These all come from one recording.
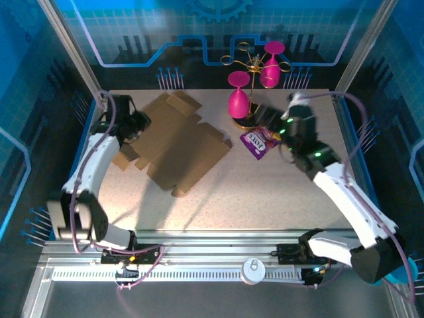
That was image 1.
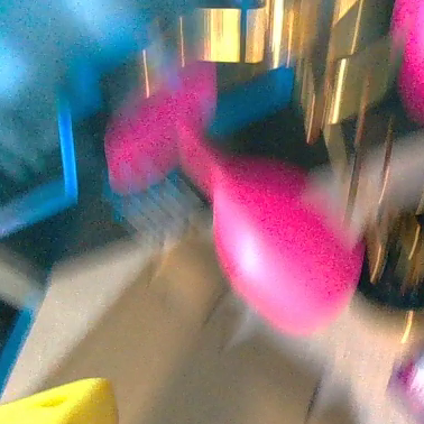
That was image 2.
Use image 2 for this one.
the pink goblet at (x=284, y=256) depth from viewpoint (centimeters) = 27.8
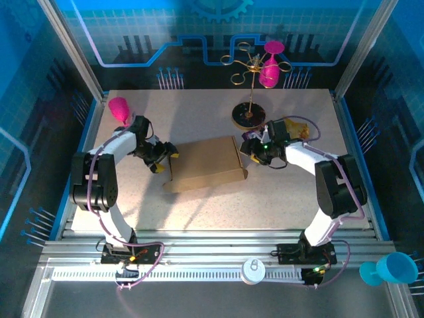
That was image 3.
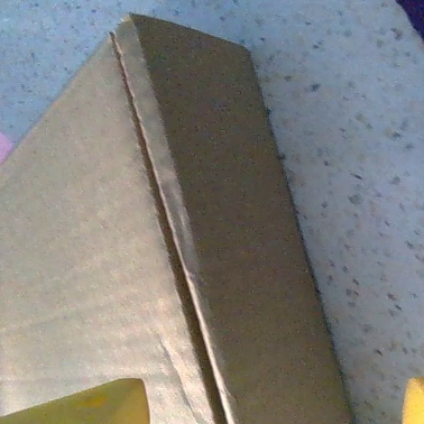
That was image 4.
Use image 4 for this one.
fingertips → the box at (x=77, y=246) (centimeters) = 10.1
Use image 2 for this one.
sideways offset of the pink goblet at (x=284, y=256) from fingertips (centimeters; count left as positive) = -0.8
